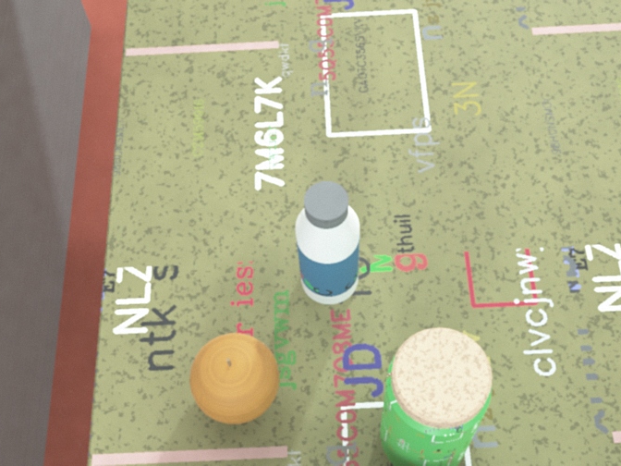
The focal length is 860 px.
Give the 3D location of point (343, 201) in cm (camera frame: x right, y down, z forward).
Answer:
(2.2, -2.1, 57.7)

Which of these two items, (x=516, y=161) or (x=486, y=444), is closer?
(x=486, y=444)

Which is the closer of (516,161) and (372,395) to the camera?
(372,395)

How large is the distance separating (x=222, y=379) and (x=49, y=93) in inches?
47.37

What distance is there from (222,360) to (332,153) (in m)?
0.23

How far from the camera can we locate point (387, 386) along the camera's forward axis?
1.702 feet

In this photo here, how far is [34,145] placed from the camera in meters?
1.55

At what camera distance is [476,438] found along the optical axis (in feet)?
2.05

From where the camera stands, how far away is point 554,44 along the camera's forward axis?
2.585 feet

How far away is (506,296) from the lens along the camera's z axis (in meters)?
0.68

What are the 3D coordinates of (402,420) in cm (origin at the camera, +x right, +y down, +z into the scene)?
(5.4, 11.0, 51.0)

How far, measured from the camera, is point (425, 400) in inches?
19.44

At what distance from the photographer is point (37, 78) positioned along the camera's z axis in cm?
158.5

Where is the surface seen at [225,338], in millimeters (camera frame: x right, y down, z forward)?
(-60, 75, 612)

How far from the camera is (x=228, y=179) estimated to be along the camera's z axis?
73.4cm

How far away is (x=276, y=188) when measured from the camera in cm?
72.8

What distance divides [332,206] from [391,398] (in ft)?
0.45

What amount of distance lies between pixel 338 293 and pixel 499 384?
5.40 inches

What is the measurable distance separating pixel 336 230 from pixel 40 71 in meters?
1.18

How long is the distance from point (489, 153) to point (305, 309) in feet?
0.69
